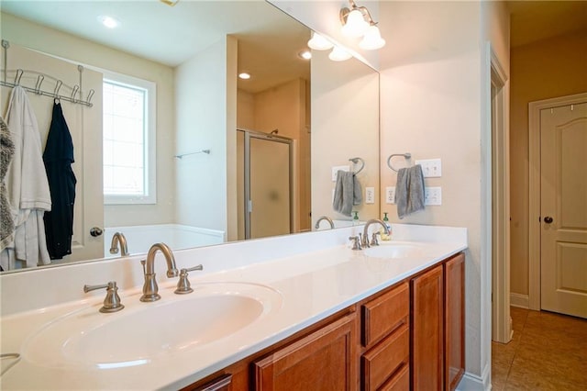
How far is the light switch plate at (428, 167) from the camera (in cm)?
192.8
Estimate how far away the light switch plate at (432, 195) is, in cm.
191.8
